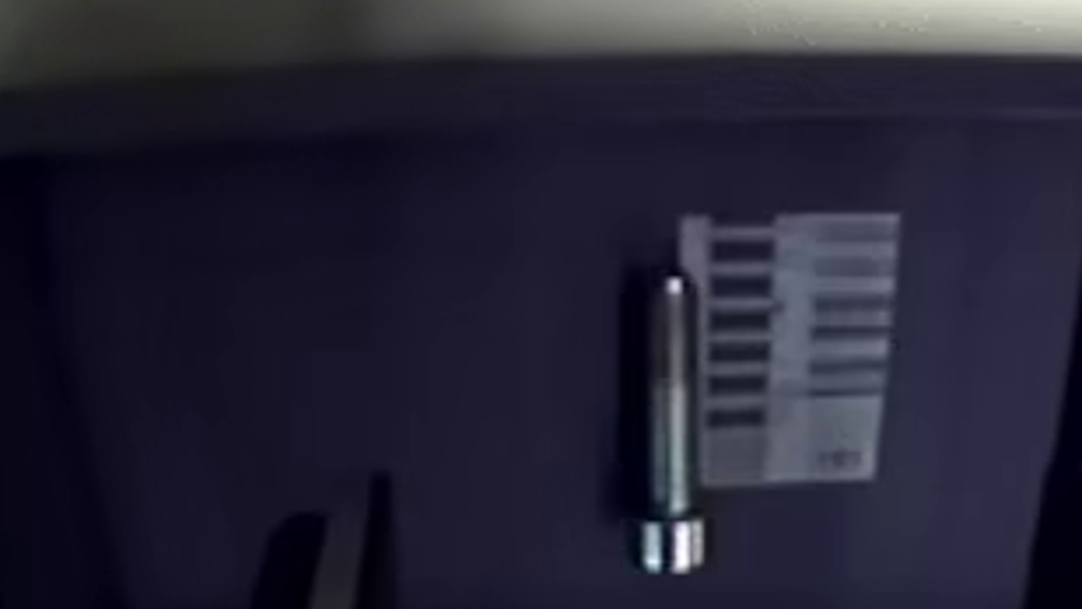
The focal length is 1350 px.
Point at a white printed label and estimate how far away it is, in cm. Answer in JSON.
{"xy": [793, 271], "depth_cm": 21.3}
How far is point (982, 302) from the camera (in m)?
0.214
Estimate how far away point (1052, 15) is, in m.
0.199
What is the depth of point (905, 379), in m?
0.221
